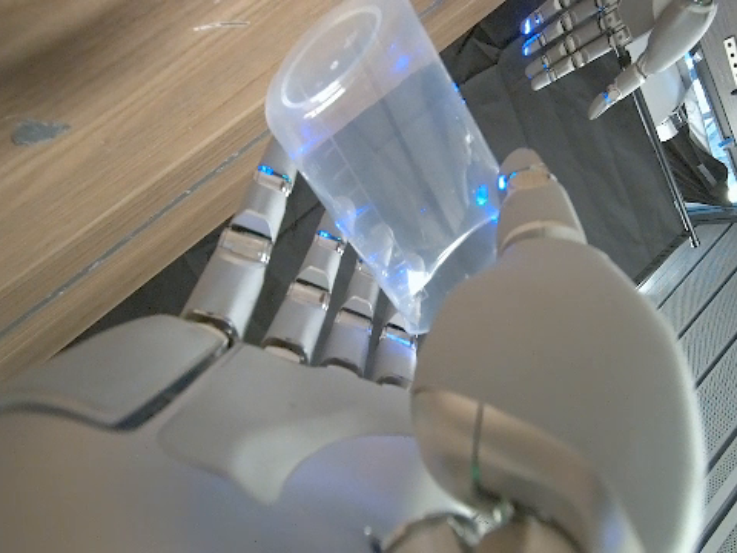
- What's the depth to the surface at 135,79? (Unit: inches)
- Roughly 7.7 in.
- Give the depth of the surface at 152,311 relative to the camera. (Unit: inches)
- 27.9 in, roughly.
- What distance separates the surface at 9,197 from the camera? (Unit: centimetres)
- 21.2 cm.
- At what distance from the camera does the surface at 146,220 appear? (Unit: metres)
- Somewhere near 0.383 m.
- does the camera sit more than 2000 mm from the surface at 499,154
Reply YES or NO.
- NO.
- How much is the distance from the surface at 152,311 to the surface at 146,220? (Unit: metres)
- They're about 0.392 m apart.
